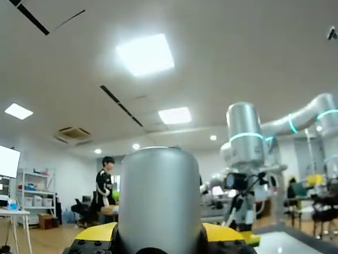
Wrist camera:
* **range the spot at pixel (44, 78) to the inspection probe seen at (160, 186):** 2.86 meters
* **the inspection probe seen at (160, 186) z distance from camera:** 0.08 meters
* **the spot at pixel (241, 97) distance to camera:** 3.01 meters
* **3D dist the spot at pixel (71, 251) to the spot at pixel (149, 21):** 1.98 meters
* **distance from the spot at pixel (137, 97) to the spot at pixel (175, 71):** 0.88 meters
